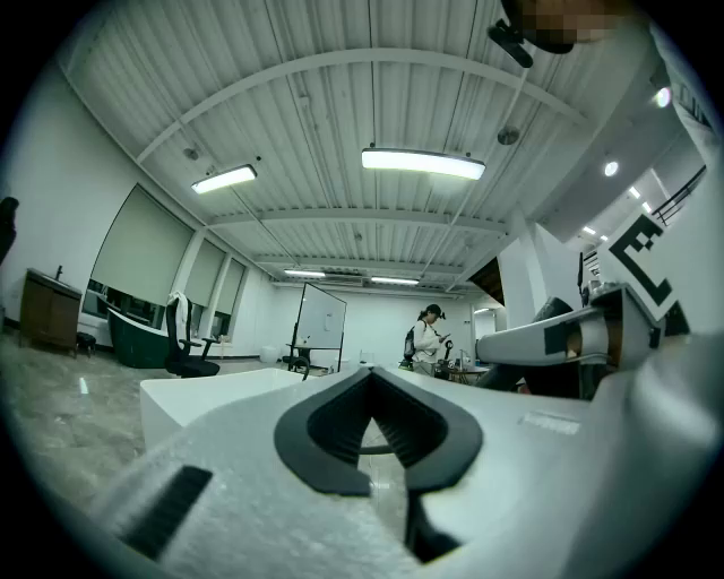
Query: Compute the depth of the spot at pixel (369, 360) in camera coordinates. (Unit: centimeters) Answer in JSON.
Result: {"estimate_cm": 471.7}
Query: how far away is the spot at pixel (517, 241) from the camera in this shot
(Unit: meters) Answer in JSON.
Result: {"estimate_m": 2.141}
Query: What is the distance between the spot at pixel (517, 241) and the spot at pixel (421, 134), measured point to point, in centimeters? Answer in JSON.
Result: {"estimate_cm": 216.3}
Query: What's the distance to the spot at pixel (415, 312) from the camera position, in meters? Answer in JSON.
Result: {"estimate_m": 5.190}
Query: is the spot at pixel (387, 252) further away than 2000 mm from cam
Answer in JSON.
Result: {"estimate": true}
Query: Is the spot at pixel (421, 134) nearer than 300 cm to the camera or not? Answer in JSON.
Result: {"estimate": true}
